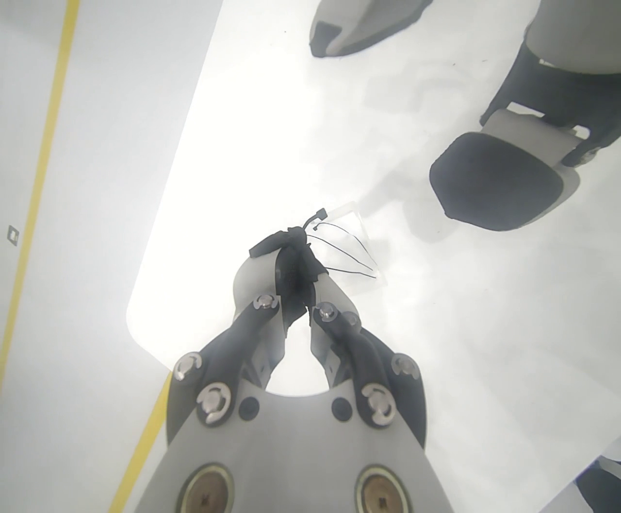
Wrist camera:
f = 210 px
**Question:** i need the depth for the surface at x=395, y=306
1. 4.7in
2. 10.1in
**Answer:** 2.

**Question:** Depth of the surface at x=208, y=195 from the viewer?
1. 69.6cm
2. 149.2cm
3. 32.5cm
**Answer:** 3.

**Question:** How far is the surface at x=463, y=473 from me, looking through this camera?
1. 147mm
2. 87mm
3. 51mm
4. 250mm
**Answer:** 4.

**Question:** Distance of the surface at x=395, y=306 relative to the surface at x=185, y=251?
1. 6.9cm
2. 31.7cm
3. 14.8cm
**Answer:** 2.

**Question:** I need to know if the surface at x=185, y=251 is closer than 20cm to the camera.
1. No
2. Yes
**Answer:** 1.

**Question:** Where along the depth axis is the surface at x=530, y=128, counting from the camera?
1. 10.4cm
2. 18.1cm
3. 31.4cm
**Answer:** 1.

